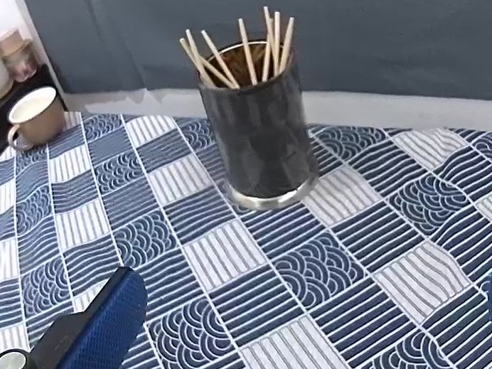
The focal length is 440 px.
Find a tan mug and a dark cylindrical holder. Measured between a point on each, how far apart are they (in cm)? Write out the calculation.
Tan mug: at (38, 114), depth ≈ 62.9 cm
Dark cylindrical holder: at (259, 121), depth ≈ 43.3 cm
Gap across the image ≈ 40.7 cm
Depth gap = 62.9 − 43.3 = 19.6 cm
Distance = √(gap across the image² + depth gap²) = √(40.7² + 19.6²) = 45.2 cm
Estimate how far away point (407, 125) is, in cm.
63.6
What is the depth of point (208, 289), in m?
0.426
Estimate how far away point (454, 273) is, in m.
0.400
